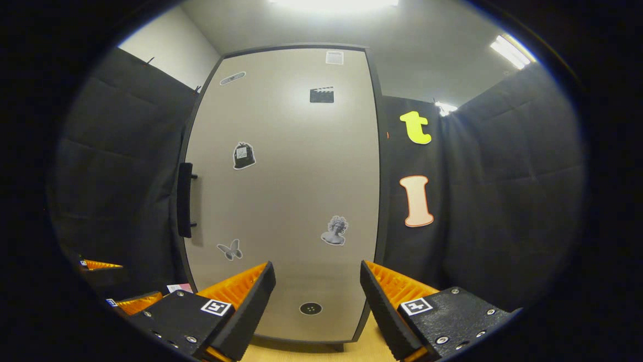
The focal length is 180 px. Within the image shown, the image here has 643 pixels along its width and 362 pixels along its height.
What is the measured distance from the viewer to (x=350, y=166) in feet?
0.837

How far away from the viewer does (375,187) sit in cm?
25.0

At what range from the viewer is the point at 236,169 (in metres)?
0.262

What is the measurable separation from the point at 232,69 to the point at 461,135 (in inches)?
41.29

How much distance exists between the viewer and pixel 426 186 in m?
0.746

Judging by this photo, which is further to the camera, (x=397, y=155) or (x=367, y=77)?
(x=397, y=155)

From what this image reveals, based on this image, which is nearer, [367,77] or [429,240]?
[367,77]

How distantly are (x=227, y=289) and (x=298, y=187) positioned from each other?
18.7cm

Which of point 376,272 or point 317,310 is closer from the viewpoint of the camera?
point 376,272

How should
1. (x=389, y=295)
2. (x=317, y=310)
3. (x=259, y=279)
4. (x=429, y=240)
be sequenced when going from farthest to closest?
(x=429, y=240) > (x=317, y=310) > (x=259, y=279) > (x=389, y=295)

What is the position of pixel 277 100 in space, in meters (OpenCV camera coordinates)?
(-0.077, -0.161, 0.274)

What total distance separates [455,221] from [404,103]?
2.689ft

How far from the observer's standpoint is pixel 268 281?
12.4cm

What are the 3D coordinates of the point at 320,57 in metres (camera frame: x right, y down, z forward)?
(-0.001, -0.295, 0.286)

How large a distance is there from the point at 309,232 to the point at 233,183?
0.491ft

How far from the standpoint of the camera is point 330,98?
26.9 cm

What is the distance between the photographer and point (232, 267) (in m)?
0.243

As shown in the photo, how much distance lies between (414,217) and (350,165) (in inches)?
24.83

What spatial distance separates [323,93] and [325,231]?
0.837 feet

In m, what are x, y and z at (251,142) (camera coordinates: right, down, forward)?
(-0.113, -0.071, 0.266)

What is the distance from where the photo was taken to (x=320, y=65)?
0.282 m

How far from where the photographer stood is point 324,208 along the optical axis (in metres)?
0.250

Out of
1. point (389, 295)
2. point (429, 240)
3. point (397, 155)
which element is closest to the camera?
point (389, 295)
